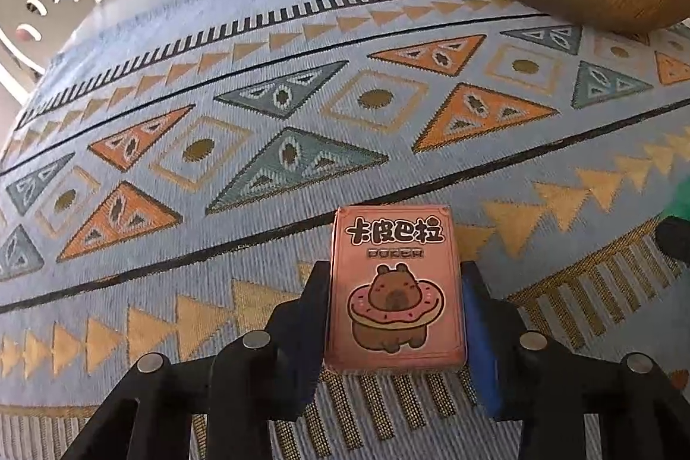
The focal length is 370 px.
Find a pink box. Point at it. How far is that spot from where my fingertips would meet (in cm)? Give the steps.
Where the fingertips would meet: pixel (391, 271), depth ≈ 13.1 cm
Pink box: pixel (394, 258), depth ≈ 11.1 cm
Ahead = object depth - fingertip depth = 11.1 - 13.1 = -2.0 cm
Right of the fingertips ≈ 0.1 cm
Down from the fingertips ≈ -0.9 cm
Total distance = √(ahead² + right² + down²) = √((-2.0)² + 0.1² + (-0.9)²) = 2.2 cm
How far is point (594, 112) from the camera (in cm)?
18.5
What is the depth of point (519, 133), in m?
0.174
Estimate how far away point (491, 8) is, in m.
0.266
